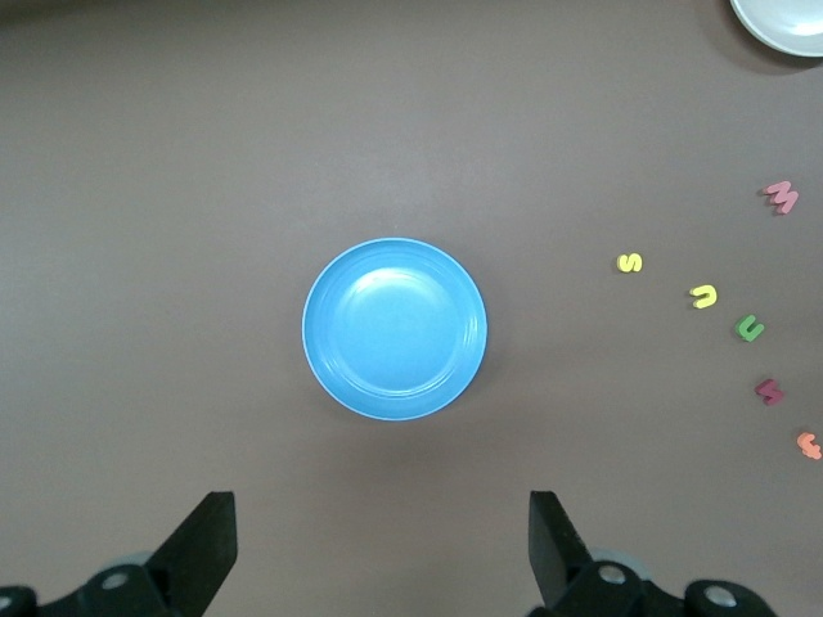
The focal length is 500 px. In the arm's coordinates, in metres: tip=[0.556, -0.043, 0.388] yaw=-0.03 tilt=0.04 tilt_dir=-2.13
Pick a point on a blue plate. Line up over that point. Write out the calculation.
Blue plate: at (395, 328)
Where the gripper would land: (413, 328)
Gap right in the picture ≈ -0.020 m
Gap up in the picture ≈ -0.001 m
Picture right, in the arm's axes = (cos(yaw), sin(yaw)) = (cos(-0.03), sin(-0.03)) = (1.000, -0.030)
Picture up, in the arm's axes = (-sin(yaw), cos(yaw)) = (0.030, 1.000)
Move = gap right × picture right + gap up × picture up = -0.020 × (1.000, -0.030) + (-0.001) × (0.030, 1.000) = (-0.020, 0.000) m
Target = tip + move = (0.556, -0.043) + (-0.020, 0.000) = (0.536, -0.043) m
Distance to move = √((-0.020)² + 0.000²) = 0.02000 m
Lined up before the move (within 0.02 m)? 0.02000 ≥ 0.02, so no
